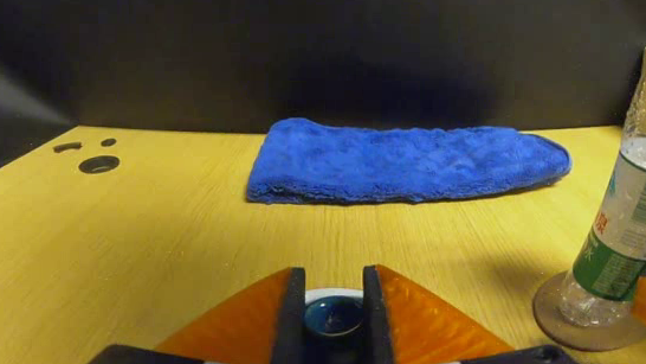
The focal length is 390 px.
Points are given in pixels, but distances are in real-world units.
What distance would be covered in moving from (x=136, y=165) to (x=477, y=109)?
1.455ft

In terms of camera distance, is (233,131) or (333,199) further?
(233,131)

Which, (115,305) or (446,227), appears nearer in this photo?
(115,305)

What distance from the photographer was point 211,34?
38.9cm

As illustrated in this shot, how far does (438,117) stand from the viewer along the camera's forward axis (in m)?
0.466

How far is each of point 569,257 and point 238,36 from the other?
42.1 cm

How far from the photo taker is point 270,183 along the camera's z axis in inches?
14.07

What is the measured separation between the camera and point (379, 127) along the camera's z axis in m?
0.477

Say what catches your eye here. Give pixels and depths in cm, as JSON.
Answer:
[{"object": "wooden table", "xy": [43, 257], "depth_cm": 24.1}, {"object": "dark blue lid", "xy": [333, 318], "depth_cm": 13.4}, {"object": "folded blue towel", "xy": [402, 161], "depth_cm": 39.6}]

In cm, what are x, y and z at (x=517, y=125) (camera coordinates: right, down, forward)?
(28.0, -7.9, 48.4)

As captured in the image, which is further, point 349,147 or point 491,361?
point 349,147

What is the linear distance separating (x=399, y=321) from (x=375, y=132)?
0.377m

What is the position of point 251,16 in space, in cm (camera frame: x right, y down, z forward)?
(-8.2, -20.5, 37.2)

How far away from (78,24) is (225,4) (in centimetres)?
21.3

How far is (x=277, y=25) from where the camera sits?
38.1 centimetres

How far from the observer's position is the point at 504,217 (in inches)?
12.51

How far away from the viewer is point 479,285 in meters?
0.242

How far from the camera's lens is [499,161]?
14.39 inches
